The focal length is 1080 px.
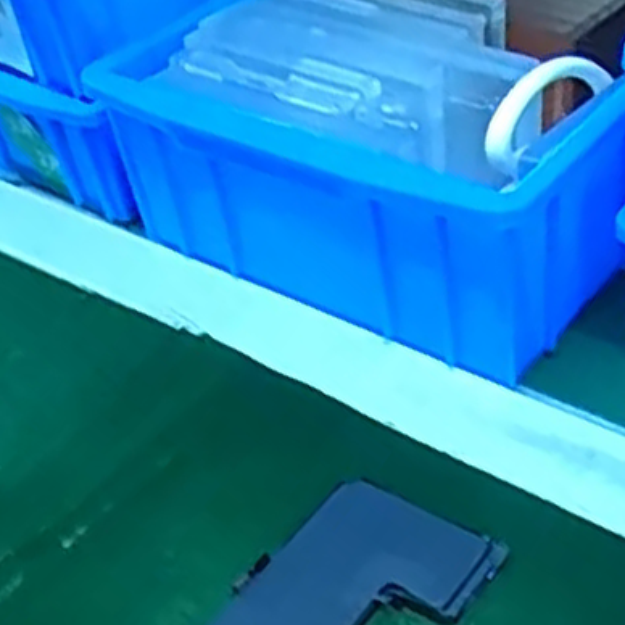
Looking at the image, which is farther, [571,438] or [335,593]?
[571,438]

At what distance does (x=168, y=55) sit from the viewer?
0.46m

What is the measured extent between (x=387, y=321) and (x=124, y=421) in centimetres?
10.4

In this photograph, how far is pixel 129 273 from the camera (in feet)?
1.55

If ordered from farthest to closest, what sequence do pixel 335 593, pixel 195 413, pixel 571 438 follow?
pixel 195 413, pixel 571 438, pixel 335 593

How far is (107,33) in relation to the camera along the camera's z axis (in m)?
0.47

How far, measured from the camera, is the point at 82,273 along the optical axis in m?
0.48

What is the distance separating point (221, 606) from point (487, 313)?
0.438 feet

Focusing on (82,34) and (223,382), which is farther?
(82,34)

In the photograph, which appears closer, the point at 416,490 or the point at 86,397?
the point at 416,490

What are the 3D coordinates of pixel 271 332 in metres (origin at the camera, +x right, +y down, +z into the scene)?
(-0.016, 0.008, 0.428)

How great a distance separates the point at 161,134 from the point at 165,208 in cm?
4.5

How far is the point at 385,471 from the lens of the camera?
13.84 inches

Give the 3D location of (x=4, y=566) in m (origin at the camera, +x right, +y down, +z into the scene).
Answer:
(-0.099, 0.081, 0.346)

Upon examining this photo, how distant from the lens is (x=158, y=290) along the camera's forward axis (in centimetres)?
45.7

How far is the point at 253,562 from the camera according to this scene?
0.33 meters

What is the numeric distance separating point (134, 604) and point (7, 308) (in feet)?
0.59

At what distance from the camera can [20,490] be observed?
371 millimetres

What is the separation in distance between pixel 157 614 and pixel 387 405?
0.368 feet

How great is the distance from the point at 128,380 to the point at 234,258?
76 millimetres

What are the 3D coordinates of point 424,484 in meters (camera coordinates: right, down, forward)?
(0.036, 0.056, 0.345)

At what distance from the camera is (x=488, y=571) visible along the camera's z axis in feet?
1.04

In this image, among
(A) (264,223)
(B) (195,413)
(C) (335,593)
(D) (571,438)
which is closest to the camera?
(C) (335,593)
